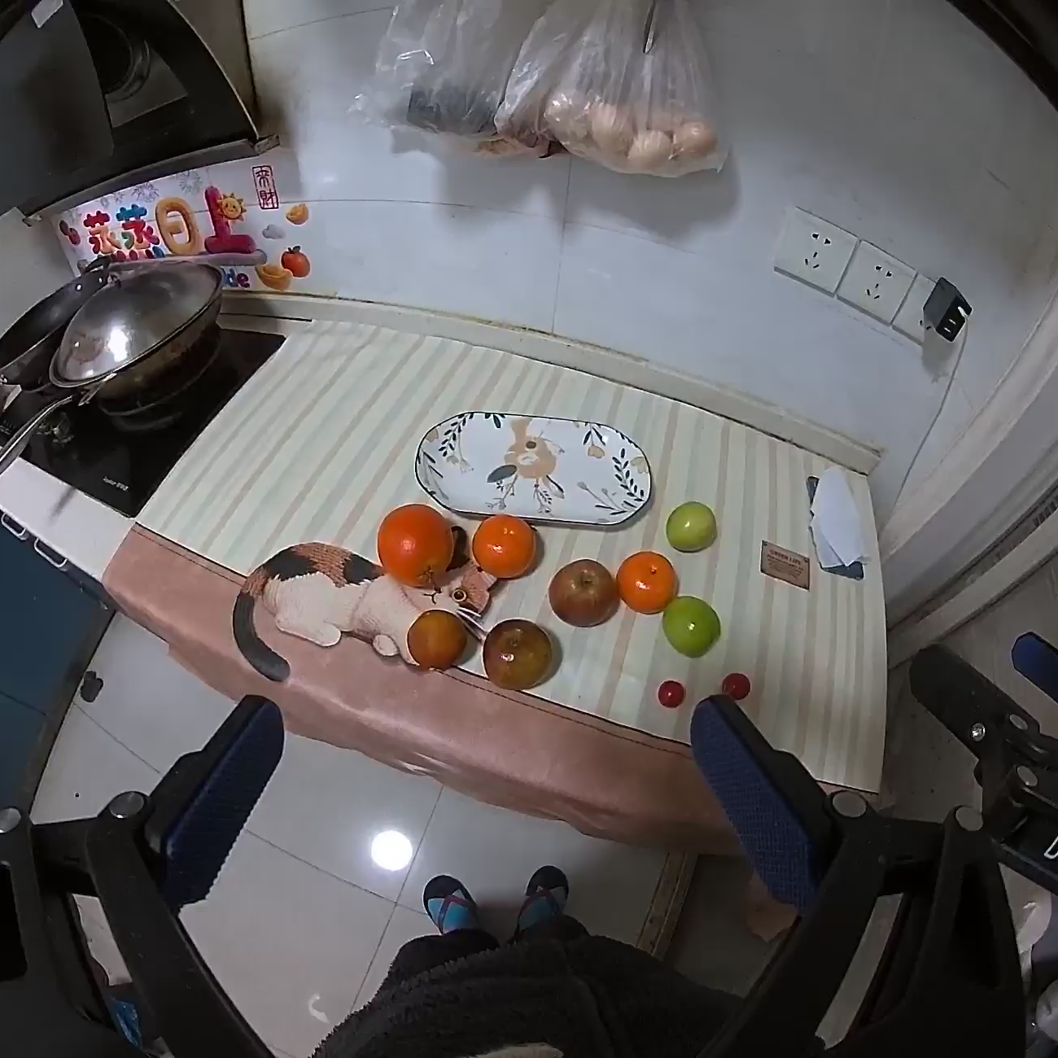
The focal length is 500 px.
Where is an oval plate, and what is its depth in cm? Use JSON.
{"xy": [573, 472], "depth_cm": 58.7}
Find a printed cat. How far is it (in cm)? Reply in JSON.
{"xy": [320, 592], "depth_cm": 50.8}
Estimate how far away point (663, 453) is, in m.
0.618
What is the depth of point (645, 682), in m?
0.461
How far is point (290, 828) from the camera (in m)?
1.022
